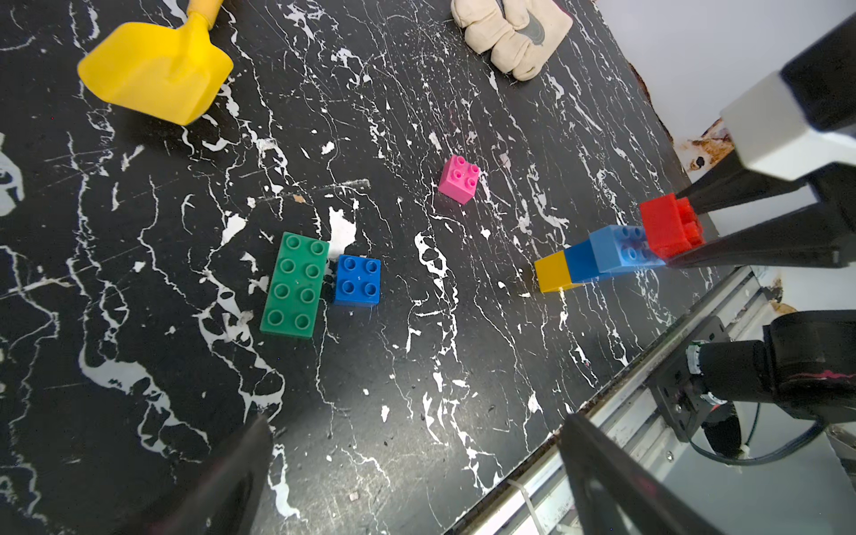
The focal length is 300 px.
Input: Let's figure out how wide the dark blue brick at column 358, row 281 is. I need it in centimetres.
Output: 3.1 cm.
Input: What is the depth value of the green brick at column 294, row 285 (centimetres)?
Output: 19.6 cm.
